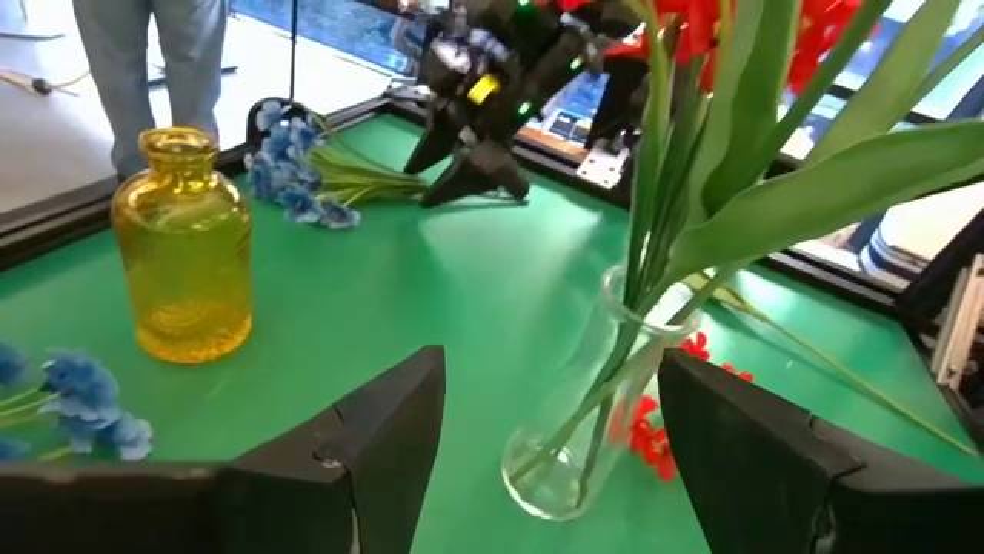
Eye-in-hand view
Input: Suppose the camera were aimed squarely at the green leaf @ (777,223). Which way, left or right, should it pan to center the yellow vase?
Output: left
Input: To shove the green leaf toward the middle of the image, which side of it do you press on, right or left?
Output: right
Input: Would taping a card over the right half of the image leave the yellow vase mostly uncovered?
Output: yes
